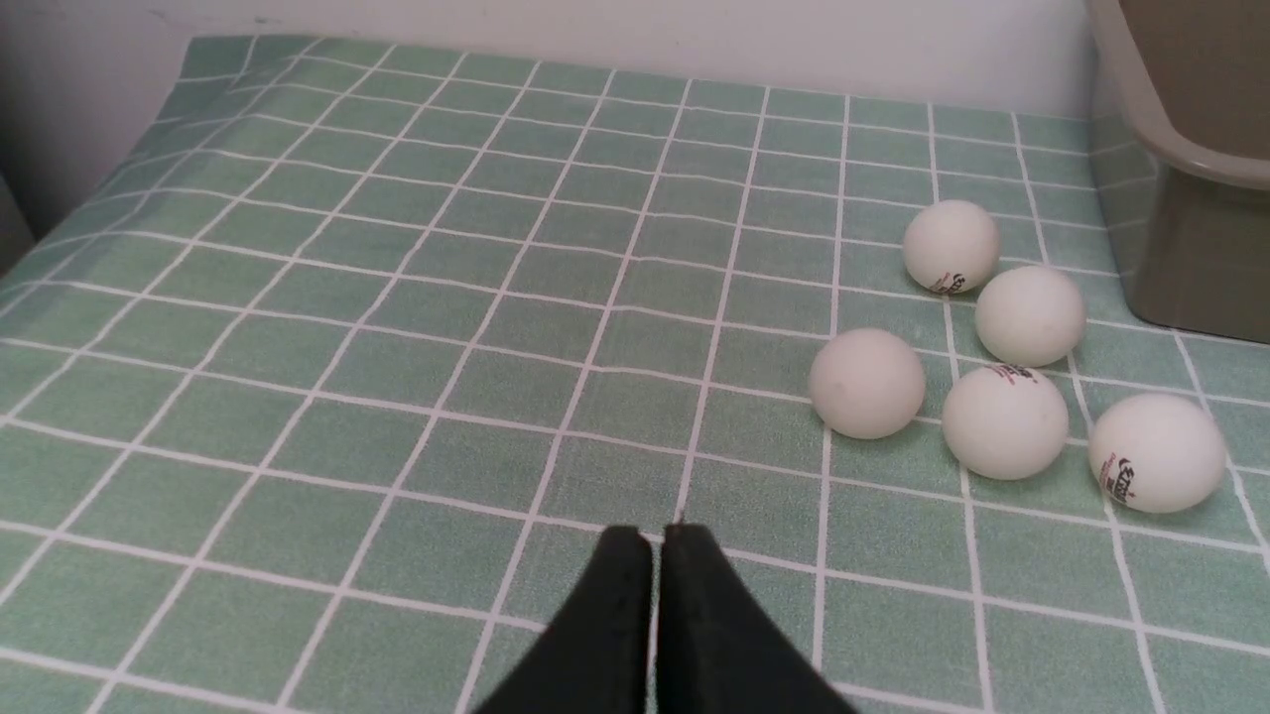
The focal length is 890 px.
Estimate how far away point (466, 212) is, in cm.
43.1
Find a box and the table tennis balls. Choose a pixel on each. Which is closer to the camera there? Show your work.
Box: pixel (1180, 227), depth ≈ 34.1 cm
Table tennis balls: pixel (865, 383), depth ≈ 30.9 cm
Compare the depths: 30.9 < 34.1
Closer to the camera: table tennis balls
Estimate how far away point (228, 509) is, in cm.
29.3
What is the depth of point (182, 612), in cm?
26.4
